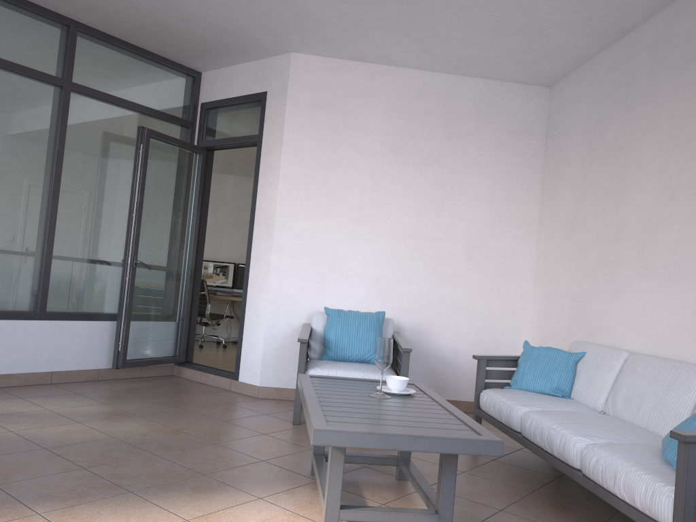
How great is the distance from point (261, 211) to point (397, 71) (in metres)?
1.68

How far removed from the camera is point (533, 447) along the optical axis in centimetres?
318

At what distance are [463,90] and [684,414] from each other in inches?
130

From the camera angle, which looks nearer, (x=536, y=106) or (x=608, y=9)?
(x=608, y=9)

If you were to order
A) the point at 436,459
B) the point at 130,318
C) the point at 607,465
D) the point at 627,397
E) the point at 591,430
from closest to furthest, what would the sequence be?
the point at 607,465
the point at 591,430
the point at 627,397
the point at 436,459
the point at 130,318

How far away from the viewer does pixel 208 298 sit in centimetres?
867

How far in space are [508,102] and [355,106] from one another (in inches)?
53.4

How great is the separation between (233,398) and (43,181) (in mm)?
2266

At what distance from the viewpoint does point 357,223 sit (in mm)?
5095

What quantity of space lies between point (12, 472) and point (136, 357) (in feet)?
7.84

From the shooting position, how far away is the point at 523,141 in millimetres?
5293

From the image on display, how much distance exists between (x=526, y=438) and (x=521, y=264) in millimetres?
2236

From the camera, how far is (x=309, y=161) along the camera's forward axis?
506cm

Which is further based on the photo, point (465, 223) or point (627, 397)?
point (465, 223)

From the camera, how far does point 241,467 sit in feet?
10.3

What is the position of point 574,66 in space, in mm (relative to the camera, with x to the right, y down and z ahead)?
(1814, -1553, 4824)

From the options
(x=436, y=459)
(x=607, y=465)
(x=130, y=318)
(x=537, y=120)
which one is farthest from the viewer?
(x=537, y=120)

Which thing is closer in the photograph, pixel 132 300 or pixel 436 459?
pixel 436 459

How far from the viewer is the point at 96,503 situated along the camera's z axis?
2485 millimetres

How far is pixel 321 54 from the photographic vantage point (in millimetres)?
5050

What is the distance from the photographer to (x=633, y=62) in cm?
406

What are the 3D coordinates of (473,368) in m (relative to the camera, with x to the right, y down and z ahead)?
(1.08, 0.93, 5.18)

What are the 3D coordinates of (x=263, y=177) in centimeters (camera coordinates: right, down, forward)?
(-72, -72, 515)
